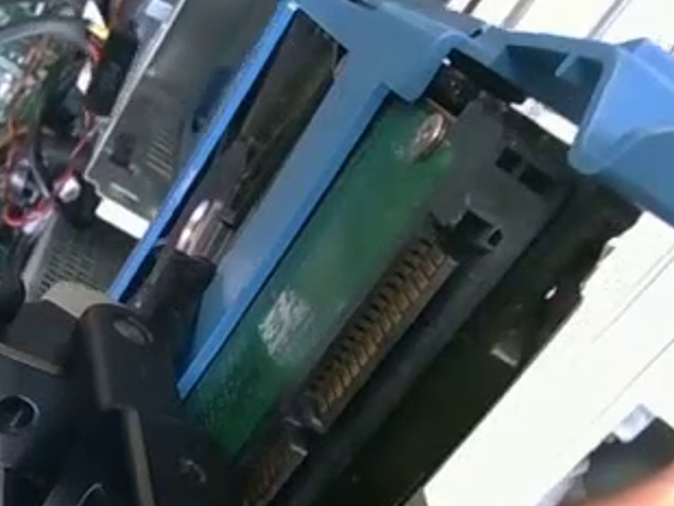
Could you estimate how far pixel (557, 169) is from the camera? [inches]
Approximately 3.7 inches.
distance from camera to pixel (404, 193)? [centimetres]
I'd say 10.8 centimetres.
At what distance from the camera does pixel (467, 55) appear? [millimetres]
Looks like 111 millimetres.
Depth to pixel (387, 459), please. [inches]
It's roughly 4.1 inches from the lens.
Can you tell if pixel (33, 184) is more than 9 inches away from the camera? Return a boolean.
True
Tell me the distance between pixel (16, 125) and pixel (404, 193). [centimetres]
Straight line: 29.6 centimetres.
